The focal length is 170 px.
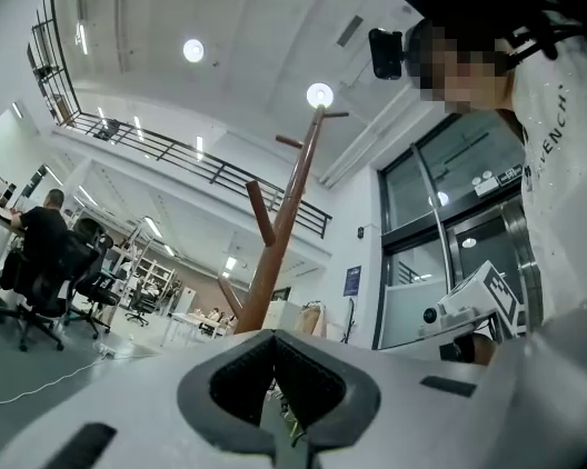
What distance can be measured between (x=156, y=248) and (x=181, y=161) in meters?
4.360

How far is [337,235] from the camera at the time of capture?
3.378 metres

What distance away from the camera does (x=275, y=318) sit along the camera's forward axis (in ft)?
9.962

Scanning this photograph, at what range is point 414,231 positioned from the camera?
2.064 meters

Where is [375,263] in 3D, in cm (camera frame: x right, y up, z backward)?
(118.1, -40.7, -230.5)

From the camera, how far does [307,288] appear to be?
3480 mm

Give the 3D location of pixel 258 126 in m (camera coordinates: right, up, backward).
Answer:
(-0.798, 2.701, -3.742)

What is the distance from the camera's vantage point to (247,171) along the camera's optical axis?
349.6 cm

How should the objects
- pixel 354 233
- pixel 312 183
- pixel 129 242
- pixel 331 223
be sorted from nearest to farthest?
pixel 129 242
pixel 354 233
pixel 331 223
pixel 312 183

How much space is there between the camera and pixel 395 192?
2.964 m

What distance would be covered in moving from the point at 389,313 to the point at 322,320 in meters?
0.911

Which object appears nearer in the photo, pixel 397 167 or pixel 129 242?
pixel 129 242

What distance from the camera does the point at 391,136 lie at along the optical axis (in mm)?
2931

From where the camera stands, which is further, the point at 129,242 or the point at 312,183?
the point at 312,183

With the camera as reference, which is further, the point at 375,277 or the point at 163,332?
the point at 163,332

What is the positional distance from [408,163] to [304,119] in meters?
2.377

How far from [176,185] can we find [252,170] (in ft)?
5.668

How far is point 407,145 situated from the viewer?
9.250ft

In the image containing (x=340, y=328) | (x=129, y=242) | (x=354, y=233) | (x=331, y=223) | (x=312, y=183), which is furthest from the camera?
(x=312, y=183)

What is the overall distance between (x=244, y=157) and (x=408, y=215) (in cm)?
359.8

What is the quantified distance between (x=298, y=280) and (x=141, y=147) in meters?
4.981

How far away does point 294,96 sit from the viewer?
3.104 m

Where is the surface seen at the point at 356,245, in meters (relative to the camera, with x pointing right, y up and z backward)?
(1.031, -0.163, -2.703)
